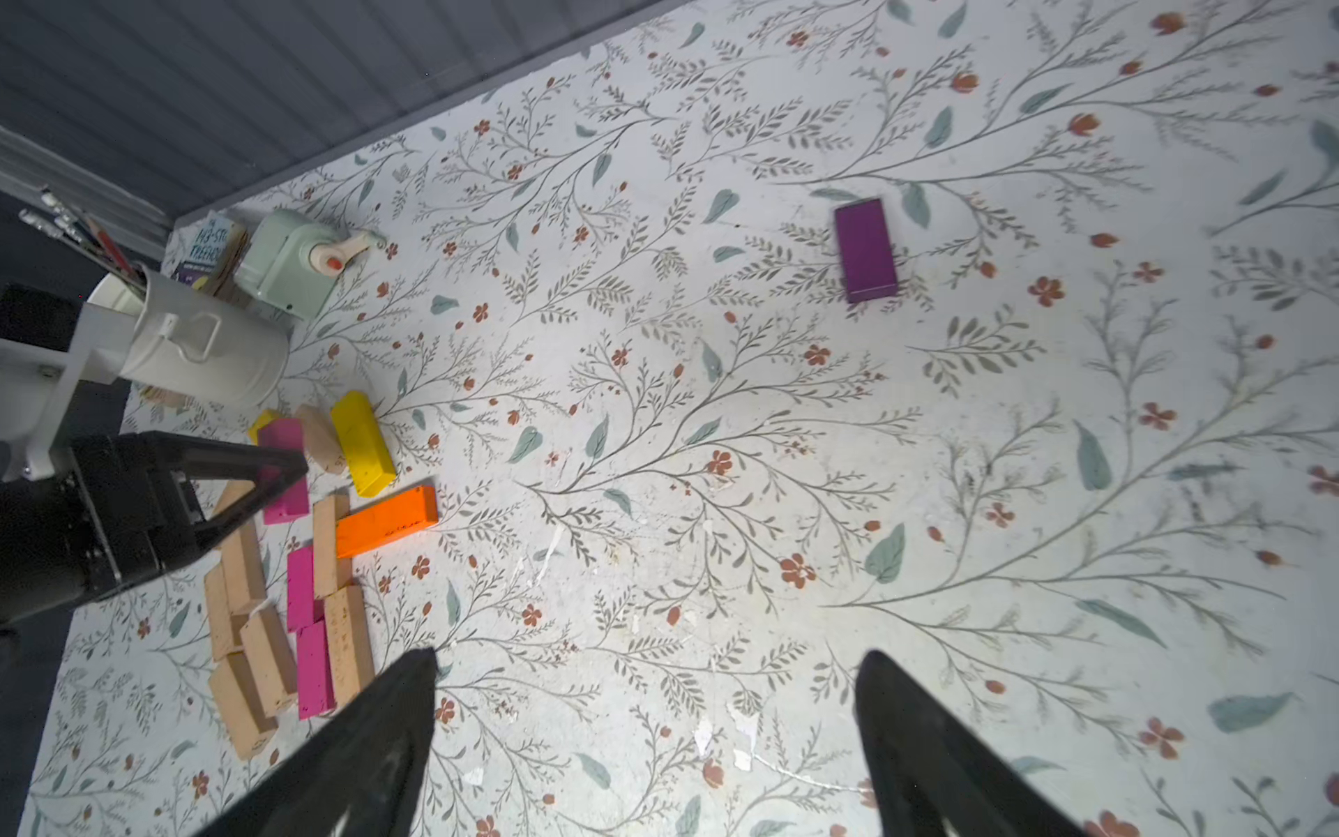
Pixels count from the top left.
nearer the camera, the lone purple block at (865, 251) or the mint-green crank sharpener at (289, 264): lone purple block
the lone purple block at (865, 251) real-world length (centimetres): 6
